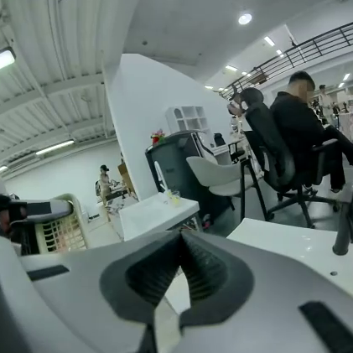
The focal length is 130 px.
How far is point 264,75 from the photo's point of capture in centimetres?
375.0

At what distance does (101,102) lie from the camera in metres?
2.41

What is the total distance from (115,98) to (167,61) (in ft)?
16.82

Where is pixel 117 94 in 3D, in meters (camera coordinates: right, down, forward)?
(-0.777, -1.060, 1.382)

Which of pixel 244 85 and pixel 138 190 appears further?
pixel 244 85

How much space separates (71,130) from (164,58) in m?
4.85

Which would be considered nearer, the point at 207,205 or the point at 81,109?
the point at 207,205

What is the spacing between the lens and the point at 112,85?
4.412 feet

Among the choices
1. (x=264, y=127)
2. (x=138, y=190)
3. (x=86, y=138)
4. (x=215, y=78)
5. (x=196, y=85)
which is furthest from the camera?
(x=215, y=78)

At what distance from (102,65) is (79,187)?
3848mm

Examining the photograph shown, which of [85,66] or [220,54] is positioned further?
[220,54]

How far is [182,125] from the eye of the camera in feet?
8.61

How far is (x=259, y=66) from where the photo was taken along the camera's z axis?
365.4cm

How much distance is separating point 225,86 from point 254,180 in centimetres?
686.4

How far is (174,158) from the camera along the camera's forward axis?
125.6 centimetres

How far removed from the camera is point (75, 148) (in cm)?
361.2

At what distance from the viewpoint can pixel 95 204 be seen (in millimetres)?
3990

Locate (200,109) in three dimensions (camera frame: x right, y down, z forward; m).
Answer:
(0.615, -1.713, 2.938)

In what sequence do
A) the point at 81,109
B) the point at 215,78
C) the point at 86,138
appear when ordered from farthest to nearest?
the point at 215,78
the point at 86,138
the point at 81,109

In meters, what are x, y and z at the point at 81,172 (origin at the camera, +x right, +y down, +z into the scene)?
(-3.261, -0.079, 3.759)

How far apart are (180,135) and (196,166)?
46.7cm

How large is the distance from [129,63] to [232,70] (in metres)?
5.22

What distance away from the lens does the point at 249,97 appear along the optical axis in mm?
745
